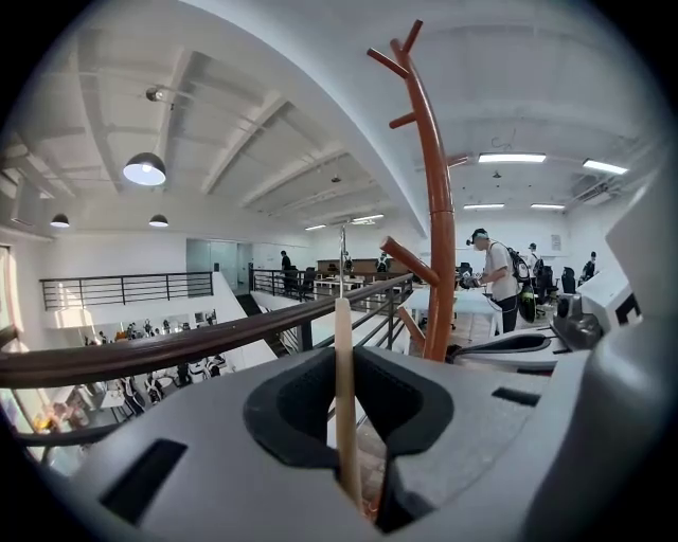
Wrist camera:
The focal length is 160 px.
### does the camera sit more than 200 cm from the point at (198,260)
yes

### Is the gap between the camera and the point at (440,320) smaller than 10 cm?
no

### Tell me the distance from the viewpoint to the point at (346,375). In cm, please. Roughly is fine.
10 cm or so.

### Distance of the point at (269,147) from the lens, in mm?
Approximately 2789 mm.

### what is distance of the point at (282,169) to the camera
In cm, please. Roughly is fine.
That's 365 cm.

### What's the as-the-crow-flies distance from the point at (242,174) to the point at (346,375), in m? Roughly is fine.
They're about 5.16 m apart.

